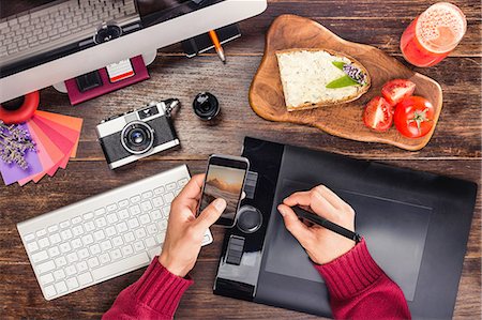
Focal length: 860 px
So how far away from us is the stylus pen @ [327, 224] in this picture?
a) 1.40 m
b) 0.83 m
a
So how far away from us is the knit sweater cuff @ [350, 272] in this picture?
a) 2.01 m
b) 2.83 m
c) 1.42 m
c
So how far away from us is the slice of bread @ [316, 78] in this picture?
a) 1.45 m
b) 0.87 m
a
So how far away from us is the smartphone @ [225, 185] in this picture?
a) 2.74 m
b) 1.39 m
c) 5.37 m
b
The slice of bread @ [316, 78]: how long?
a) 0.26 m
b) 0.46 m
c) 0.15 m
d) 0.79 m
c
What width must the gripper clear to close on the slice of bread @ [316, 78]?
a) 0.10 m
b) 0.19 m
a
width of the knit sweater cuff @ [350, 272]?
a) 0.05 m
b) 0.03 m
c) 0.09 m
c
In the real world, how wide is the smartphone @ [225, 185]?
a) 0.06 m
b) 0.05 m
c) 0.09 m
a
